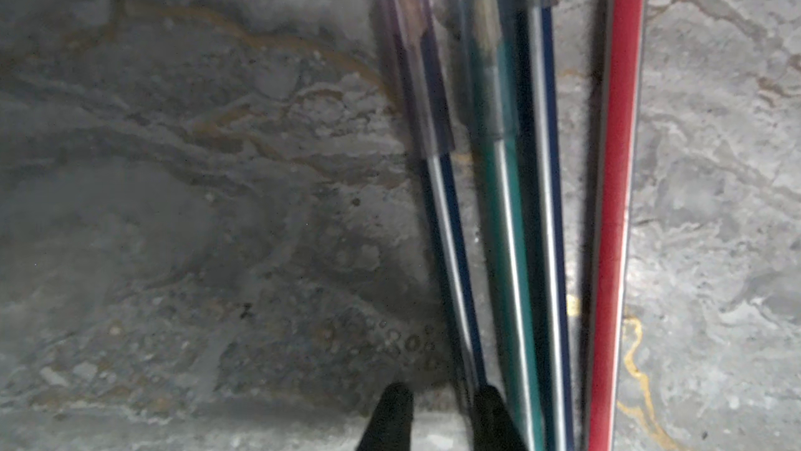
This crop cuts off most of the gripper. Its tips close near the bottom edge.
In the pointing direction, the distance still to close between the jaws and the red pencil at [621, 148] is 2 centimeters.
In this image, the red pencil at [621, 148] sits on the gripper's right.
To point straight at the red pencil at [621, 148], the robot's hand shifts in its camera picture up.
